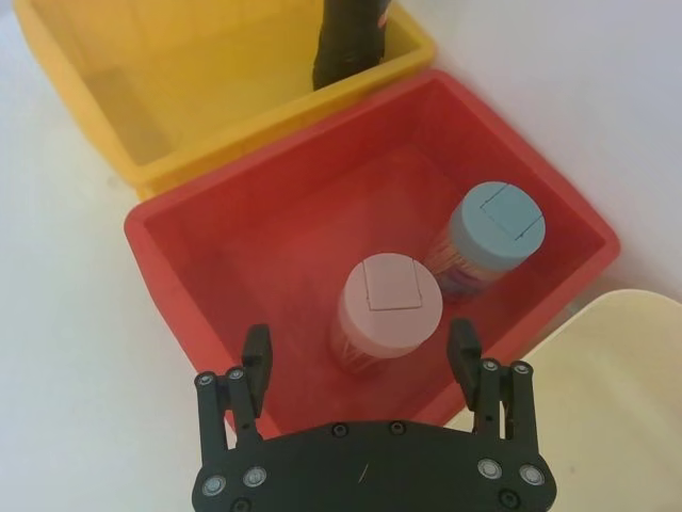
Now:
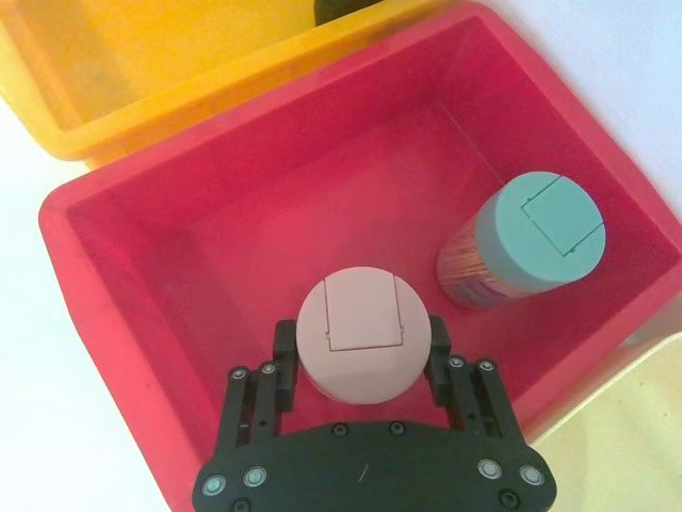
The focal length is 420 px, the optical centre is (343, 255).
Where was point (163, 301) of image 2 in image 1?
[202, 305]
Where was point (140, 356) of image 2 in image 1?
[206, 324]
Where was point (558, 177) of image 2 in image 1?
[505, 185]
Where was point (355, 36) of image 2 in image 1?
[348, 95]
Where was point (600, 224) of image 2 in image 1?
[540, 216]
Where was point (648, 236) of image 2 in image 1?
[579, 229]
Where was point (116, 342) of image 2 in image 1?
[187, 314]
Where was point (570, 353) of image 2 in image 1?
[528, 312]
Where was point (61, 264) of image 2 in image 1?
[142, 259]
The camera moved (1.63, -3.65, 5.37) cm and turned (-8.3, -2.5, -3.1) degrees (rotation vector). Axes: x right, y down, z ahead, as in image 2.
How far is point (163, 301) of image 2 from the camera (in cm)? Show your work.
Match in image 1: (202, 305)
Lens distortion: small
With the camera's turn undone = (202, 305) rotated by (8.3, 2.5, 3.1) degrees = (222, 237)
Parallax in y = 237 - 301 = -64 px
Pixels from centre = 237 - 255 = -18 px
Depth = (focal length * move down - pixels from centre * move ahead) / parallax = (420 * (-3.65) - (-18) * 5.37) / (-64) = (-1533 - (-96.66)) / (-64) = -1436.34 / (-64) = 22.4 cm
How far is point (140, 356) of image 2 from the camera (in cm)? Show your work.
Match in image 1: (206, 324)
Lens distortion: small
With the camera's turn undone = (206, 324) rotated by (8.3, 2.5, 3.1) degrees = (226, 255)
Parallax in y = 255 - 356 = -101 px
Pixels from centre = 255 - 255 = 0 px
Depth = (focal length * move down - pixels from centre * move ahead) / parallax = (420 * (-3.65) - 0 * 5.37) / (-101) = (-1533 - 0) / (-101) = -1533 / (-101) = 15.2 cm
